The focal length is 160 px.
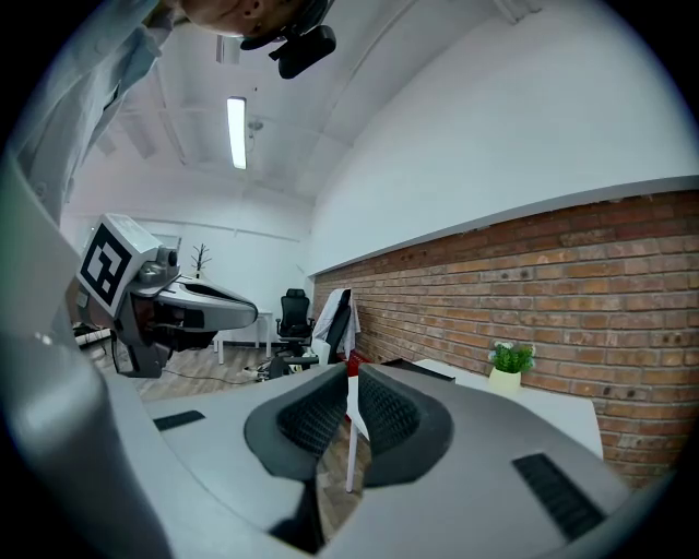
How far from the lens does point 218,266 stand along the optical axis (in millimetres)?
2518

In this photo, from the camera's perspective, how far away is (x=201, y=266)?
2.351 m

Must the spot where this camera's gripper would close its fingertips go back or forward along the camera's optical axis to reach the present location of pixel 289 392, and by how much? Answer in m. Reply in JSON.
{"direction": "back", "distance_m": 0.039}

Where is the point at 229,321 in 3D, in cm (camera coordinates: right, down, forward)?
(-13.1, 4.3, 14.9)

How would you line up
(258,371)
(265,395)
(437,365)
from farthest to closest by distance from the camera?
1. (258,371)
2. (437,365)
3. (265,395)

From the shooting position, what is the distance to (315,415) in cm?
7.1

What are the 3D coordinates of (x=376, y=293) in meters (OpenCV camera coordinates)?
(0.203, 0.106, 1.408)

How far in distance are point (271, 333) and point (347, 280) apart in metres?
1.909

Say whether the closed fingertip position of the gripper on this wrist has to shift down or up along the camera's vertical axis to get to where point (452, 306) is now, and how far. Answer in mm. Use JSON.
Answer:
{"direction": "down", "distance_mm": 82}

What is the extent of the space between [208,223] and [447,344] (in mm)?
3940

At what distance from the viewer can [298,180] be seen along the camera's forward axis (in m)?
2.923

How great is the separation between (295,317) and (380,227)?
230.4 centimetres

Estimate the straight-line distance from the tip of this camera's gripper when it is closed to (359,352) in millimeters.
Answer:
1528

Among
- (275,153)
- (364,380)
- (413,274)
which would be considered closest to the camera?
(364,380)

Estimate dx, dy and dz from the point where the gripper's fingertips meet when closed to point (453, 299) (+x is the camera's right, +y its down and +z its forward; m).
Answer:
(0.542, 0.046, 0.683)

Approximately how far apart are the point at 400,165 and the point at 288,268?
272.0 cm

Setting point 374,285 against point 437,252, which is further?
point 374,285

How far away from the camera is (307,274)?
124.58 inches

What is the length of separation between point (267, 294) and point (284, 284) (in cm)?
38.2

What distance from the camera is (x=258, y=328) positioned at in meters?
2.730

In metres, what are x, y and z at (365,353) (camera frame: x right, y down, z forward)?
(0.114, 0.658, 1.421)

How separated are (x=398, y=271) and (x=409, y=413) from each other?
1.187 metres

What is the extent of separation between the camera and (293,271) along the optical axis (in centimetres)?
317.3

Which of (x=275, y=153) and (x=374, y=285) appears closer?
(x=374, y=285)

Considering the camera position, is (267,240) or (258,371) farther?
(267,240)

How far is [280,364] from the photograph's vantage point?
124.4cm

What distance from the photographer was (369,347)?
1371mm
